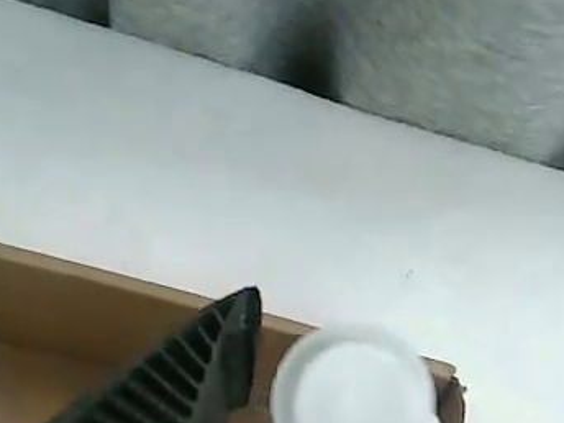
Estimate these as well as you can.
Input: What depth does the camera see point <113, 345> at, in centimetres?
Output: Somewhere near 23.6 cm.
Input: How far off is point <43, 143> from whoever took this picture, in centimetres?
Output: It's roughly 29.2 cm from the lens.
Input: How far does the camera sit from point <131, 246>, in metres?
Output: That's 0.273 m.
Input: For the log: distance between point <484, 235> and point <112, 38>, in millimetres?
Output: Estimated: 182 mm.
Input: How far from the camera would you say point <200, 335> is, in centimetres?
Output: Close to 11.7 cm.
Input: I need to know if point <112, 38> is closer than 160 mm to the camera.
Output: nope
